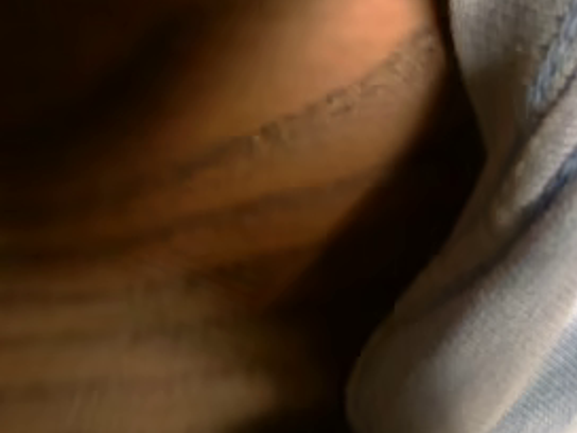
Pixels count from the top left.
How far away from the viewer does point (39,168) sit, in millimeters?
approximately 87 millimeters

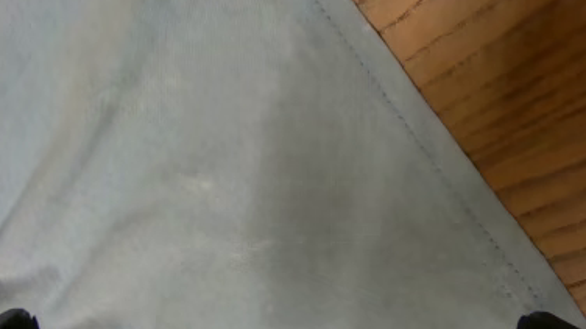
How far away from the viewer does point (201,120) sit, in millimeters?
approximately 180 millimeters

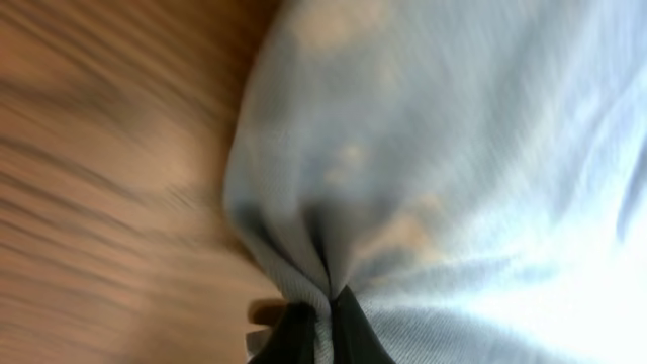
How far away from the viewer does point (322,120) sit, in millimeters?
approximately 71 millimeters

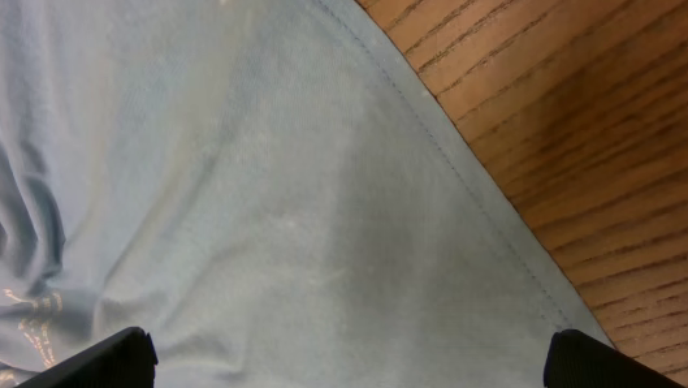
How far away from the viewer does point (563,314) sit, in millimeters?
approximately 157 millimeters

